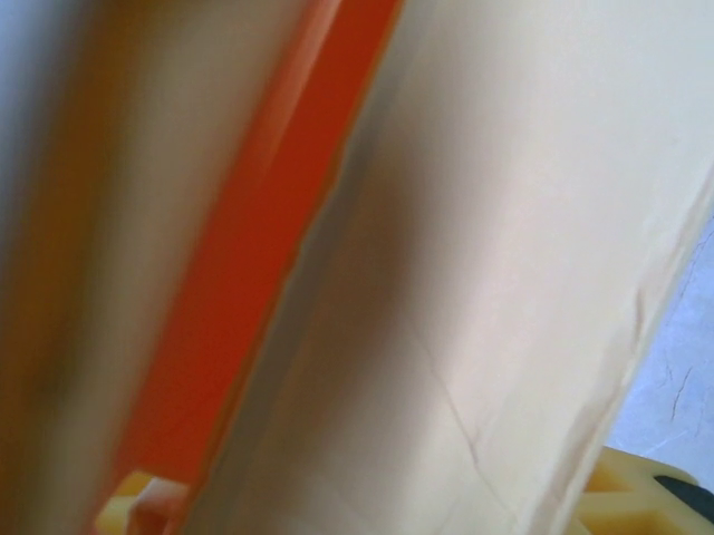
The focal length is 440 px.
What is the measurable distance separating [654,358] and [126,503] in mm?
155

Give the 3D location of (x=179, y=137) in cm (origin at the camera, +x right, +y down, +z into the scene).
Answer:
(-4.1, -3.1, 10.4)

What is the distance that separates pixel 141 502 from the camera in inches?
2.46

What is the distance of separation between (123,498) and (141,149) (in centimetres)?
7.7

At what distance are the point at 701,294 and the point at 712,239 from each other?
0.061 ft

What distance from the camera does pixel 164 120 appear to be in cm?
10.4

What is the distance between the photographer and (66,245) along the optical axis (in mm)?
104

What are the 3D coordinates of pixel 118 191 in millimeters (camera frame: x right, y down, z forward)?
(-55, -19, 104)

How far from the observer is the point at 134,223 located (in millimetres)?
104

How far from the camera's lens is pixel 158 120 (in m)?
0.104

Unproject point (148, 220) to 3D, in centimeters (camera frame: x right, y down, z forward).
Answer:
(-4.8, -1.2, 10.4)

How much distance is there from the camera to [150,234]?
10.4 cm

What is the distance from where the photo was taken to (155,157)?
10.4 cm

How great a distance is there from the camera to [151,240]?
0.340 ft

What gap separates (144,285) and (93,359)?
22mm

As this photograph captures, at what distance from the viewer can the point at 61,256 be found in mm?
105
